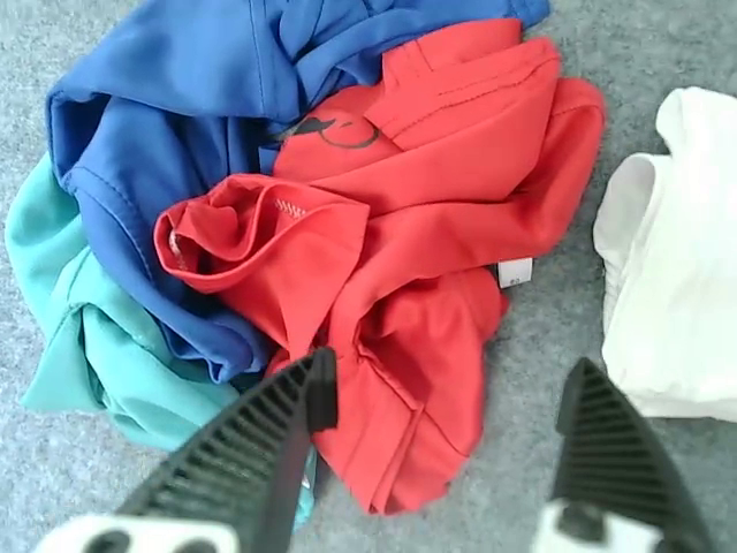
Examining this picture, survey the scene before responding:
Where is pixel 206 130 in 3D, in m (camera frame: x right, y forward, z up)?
(-0.070, 0.229, 0.065)

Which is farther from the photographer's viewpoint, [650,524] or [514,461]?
[514,461]

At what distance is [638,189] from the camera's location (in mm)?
232

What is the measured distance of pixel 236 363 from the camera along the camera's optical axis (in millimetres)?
195

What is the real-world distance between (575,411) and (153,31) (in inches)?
8.80

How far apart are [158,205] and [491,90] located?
5.61 inches

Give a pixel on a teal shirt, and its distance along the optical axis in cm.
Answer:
[81,333], 19.0 cm

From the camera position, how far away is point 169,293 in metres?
0.195

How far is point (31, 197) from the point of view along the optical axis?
0.739ft

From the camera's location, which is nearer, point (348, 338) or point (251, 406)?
point (251, 406)

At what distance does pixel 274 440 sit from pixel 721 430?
234mm

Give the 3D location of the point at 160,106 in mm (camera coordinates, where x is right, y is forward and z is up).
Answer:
(-84, 213, 70)

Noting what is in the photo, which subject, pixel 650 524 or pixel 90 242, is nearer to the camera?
pixel 650 524

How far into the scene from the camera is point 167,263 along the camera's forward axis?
0.605 ft

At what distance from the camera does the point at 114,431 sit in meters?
0.273

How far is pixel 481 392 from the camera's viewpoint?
21.8 cm

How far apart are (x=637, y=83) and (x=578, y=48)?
3.2cm

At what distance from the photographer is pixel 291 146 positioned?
9.17 inches
